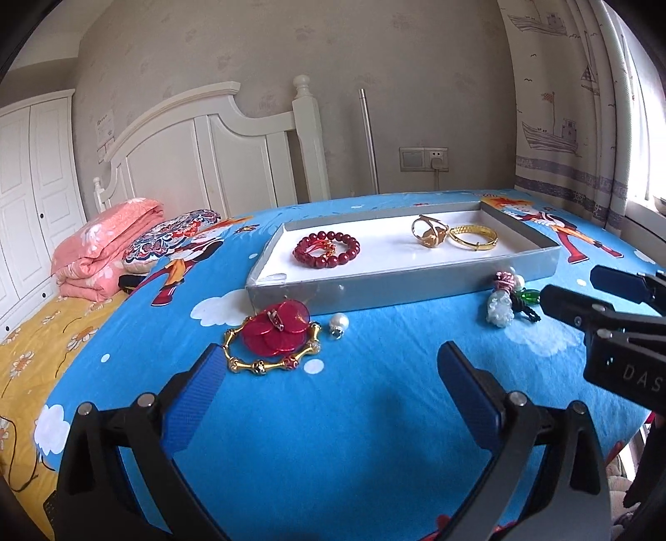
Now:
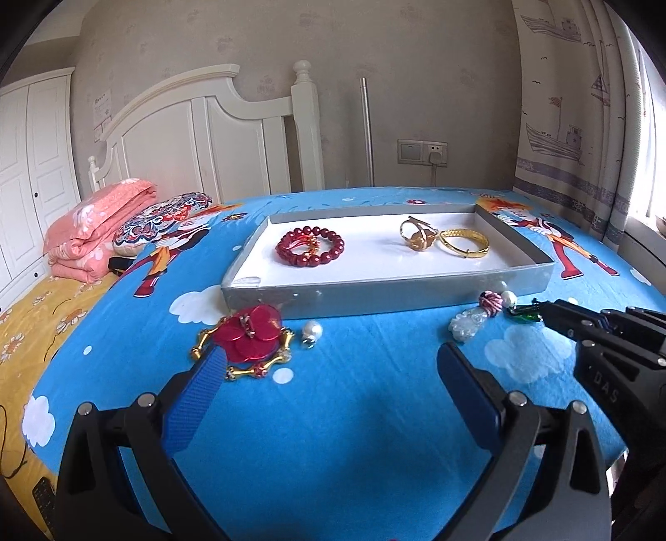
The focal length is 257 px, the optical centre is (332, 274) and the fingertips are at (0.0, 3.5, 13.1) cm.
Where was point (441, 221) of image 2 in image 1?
[449, 219]
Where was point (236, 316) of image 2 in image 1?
[262, 313]
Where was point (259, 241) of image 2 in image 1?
[276, 247]
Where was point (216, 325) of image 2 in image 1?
[241, 325]
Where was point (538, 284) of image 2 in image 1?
[547, 269]
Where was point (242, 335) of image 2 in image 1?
[270, 329]
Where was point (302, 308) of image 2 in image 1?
[326, 303]
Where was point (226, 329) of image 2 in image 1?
[253, 326]
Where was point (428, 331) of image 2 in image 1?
[450, 317]
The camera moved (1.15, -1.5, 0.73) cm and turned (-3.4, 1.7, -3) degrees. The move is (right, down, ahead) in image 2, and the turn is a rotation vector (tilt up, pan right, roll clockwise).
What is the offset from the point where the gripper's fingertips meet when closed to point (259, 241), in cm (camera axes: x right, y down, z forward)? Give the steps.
Match in image 1: (276, 247)
Lens distortion: small
With the camera's turn undone = (276, 247) rotated by (3.4, -1.7, 3) degrees = (269, 228)
Parallax in y = 228 − 241 = -13 px
Pixels from centre = 228 − 274 = -46 px
Depth = (focal length × move down − pixels from centre × move ahead) / parallax = (257 × (-1.5) − (-46) × 0.73) / (-13) = (-385.5 − (-33.58)) / (-13) = -351.92 / (-13) = 27.1 cm
Right of the camera ≈ -8.0 cm
Down from the camera ≈ -3.5 cm
From the fingertips = (right, down, depth) − fingertips = (-8.0, -3.5, 27.1) − (0.0, 3.5, 13.1) = (-8.0, -7.0, 14.0) cm
Is that point where the fingertips would close? no
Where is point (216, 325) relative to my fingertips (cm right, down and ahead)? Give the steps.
Match in image 1: (241, 325)
Lens distortion: too large to triangulate
Depth ≈ 17.9 cm
Right of the camera ≈ -8.8 cm
Down from the camera ≈ 3.9 cm
From the fingertips = (right, down, depth) − fingertips = (-8.8, 3.9, 17.9) − (0.0, 3.5, 13.1) = (-8.8, 0.4, 4.8) cm
Is that point where the fingertips would close? no
